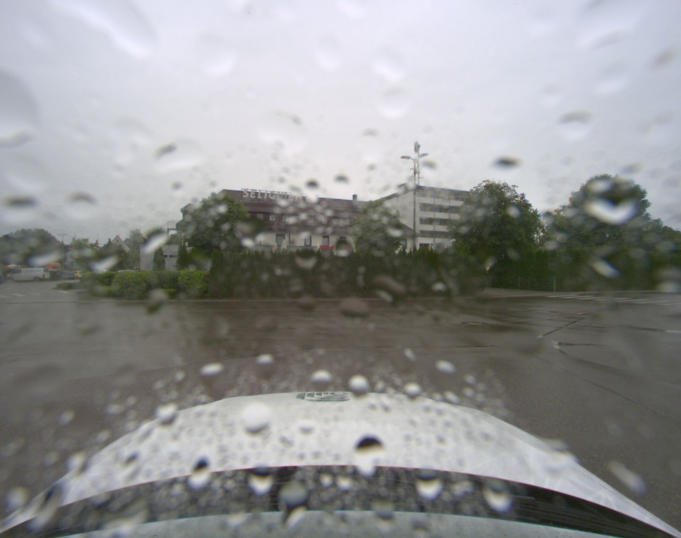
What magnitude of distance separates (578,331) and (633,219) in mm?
31265

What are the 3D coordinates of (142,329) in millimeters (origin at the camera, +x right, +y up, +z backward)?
(-5625, -1696, -8641)

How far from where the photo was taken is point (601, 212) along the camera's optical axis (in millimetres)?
36069

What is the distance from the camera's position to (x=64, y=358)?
545 centimetres

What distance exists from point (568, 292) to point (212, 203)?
80.6 feet

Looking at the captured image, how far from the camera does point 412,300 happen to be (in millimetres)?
20275

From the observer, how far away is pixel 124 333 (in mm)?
8004

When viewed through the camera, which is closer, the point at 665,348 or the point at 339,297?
the point at 665,348

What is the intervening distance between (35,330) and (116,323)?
2.01 metres

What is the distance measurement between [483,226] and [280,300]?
59.5ft

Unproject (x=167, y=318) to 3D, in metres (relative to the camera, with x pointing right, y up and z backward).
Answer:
(-6.11, -1.72, -10.77)

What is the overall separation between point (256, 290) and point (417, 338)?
13.5m

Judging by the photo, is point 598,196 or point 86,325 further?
point 598,196

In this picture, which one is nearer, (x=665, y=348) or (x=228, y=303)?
(x=665, y=348)

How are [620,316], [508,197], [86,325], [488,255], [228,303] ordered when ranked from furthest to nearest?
[488,255] → [508,197] → [228,303] → [620,316] → [86,325]

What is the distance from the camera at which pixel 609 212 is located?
33.0 m

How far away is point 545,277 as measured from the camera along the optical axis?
23.2m

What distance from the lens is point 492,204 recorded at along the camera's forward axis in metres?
24.8

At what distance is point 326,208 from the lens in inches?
1880

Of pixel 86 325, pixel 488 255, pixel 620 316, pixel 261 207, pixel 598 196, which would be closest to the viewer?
pixel 86 325

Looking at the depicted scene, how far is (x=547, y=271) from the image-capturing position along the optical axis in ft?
75.7

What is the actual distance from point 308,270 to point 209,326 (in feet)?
35.1

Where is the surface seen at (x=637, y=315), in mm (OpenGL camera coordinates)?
(10049, -1557, -11705)
